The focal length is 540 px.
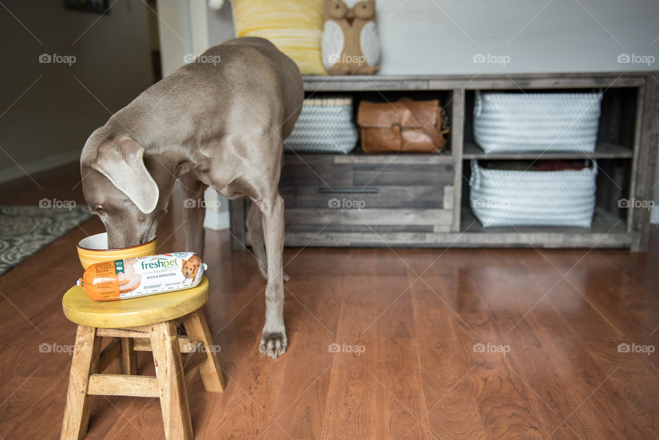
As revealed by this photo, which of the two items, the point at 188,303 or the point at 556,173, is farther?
the point at 556,173

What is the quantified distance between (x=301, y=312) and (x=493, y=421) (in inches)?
35.1

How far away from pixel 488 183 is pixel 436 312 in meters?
0.97

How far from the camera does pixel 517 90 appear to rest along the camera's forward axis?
113 inches

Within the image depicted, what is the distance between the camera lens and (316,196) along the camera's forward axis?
2786mm

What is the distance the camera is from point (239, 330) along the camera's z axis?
1967mm

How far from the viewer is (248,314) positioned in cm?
210

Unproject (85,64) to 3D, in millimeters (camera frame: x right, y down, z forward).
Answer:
(-2445, -1557, 5444)

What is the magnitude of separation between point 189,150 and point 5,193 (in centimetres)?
322

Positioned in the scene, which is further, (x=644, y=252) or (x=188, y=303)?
(x=644, y=252)

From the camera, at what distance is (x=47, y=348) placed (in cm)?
184

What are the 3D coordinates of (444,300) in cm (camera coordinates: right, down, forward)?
(47, 33, 220)

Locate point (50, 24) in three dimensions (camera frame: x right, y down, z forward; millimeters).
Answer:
(-2527, -1771, 4913)

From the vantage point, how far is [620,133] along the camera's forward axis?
2.90 metres

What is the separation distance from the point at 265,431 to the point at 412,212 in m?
1.61

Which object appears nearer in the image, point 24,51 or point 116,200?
point 116,200

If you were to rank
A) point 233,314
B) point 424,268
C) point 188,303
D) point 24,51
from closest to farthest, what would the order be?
1. point 188,303
2. point 233,314
3. point 424,268
4. point 24,51

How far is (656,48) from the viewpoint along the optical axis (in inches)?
118

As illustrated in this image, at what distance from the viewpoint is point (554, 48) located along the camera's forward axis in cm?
306

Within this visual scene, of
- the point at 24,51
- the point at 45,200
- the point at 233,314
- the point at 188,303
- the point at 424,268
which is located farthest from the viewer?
the point at 24,51

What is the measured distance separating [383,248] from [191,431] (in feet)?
5.48

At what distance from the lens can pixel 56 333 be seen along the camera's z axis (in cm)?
194

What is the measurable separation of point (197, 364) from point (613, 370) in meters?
1.25
